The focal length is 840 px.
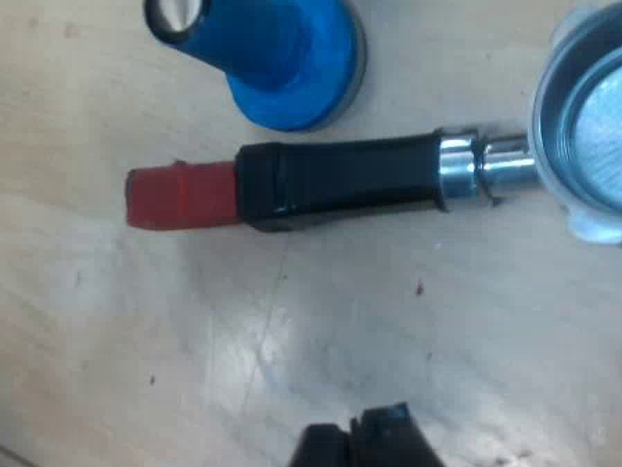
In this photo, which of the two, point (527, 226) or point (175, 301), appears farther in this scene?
point (175, 301)

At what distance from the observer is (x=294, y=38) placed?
0.887 ft

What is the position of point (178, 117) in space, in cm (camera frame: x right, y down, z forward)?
(-5.0, -4.4, 32.7)

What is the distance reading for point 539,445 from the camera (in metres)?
0.249

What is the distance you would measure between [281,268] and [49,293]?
113 mm

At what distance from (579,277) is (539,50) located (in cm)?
7.0

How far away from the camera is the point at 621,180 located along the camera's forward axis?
223 millimetres

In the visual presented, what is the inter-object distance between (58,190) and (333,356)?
14.4 cm

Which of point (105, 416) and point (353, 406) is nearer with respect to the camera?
point (353, 406)

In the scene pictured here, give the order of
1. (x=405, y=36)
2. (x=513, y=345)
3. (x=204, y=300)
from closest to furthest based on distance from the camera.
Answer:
(x=513, y=345)
(x=405, y=36)
(x=204, y=300)

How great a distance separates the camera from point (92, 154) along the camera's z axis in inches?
13.71

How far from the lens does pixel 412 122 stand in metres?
0.278

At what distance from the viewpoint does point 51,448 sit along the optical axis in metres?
0.350

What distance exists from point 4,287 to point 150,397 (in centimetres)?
9.1

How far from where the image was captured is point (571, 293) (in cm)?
24.8

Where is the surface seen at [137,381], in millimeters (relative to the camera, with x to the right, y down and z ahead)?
(-67, 58, 329)

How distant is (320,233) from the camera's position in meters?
0.293

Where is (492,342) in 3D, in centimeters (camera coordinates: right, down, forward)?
(5.6, 3.4, 25.9)

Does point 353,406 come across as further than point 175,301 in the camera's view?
No

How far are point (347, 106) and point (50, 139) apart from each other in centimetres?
14.0

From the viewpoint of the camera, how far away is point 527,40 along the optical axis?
0.853 feet

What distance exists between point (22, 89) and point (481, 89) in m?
0.204

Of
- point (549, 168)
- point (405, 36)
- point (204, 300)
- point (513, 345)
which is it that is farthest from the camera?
point (204, 300)
